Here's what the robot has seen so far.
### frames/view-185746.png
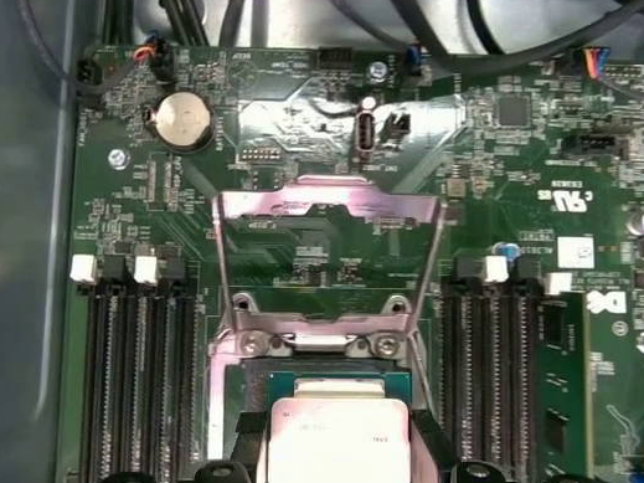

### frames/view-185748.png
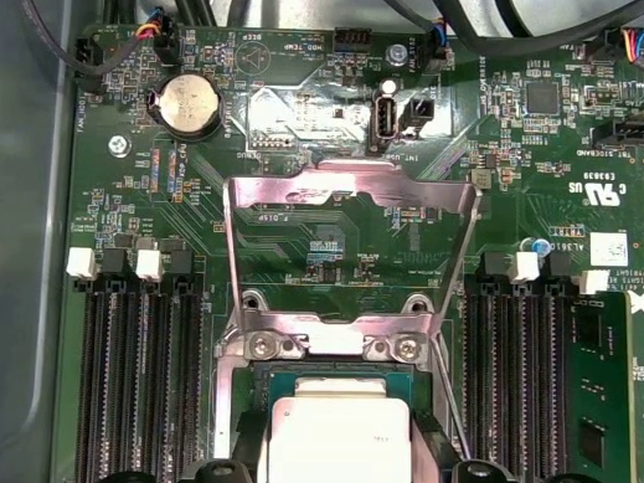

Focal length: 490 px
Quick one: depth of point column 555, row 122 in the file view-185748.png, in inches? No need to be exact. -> Roughly 7 inches.
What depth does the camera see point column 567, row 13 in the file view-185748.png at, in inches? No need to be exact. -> Roughly 7 inches.
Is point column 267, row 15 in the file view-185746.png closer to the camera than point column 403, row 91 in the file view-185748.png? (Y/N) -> N.
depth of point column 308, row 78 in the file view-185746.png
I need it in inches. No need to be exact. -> Roughly 7 inches.
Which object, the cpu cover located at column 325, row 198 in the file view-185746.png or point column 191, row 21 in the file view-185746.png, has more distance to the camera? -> Point column 191, row 21 in the file view-185746.png.
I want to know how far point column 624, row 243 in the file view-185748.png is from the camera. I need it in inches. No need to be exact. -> Roughly 7 inches.
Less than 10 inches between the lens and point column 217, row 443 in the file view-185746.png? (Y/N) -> Y.
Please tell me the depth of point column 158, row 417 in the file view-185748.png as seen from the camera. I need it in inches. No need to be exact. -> Roughly 6 inches.
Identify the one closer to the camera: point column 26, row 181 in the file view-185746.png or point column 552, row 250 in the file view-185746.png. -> Point column 26, row 181 in the file view-185746.png.
